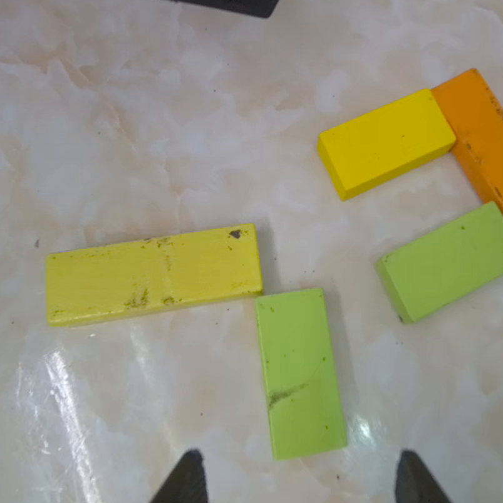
Q1. How about the long yellow block near x=188, y=269, does it exceed 70 millimetres across?
A1. nope

Q2. how long the long yellow block near x=188, y=269 is?
A2. around 87 millimetres

Q3. Please work out how wide the lime green block near x=292, y=316 is.
A3. around 28 millimetres

Q4. What is the distance between the camera and the long orange block near x=497, y=160?
A4. around 200 millimetres

Q5. Can you tell how far the long yellow block near x=188, y=269 is from the camera?
A5. around 177 millimetres

